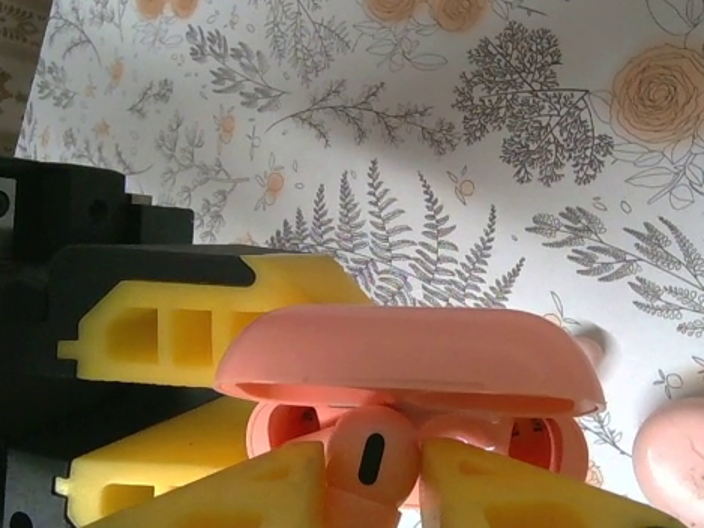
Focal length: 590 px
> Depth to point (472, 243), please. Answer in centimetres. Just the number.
27.7
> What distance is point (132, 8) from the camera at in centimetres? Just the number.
44.0
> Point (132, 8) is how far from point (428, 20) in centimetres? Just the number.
26.5
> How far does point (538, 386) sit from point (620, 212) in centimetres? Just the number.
18.4
